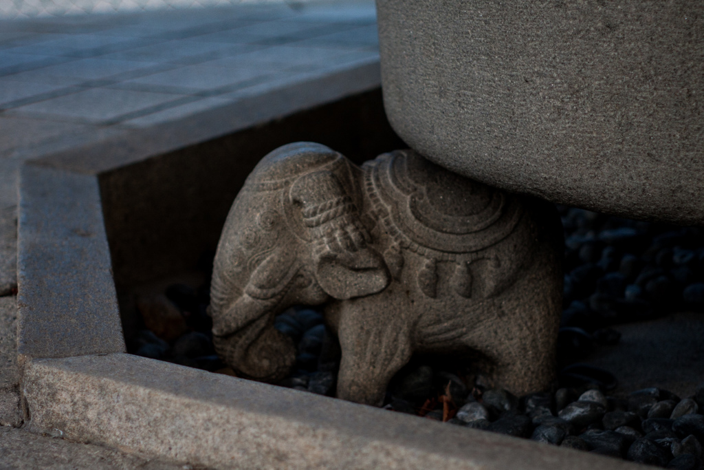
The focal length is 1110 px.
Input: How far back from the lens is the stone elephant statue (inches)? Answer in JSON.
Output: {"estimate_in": 45.2}
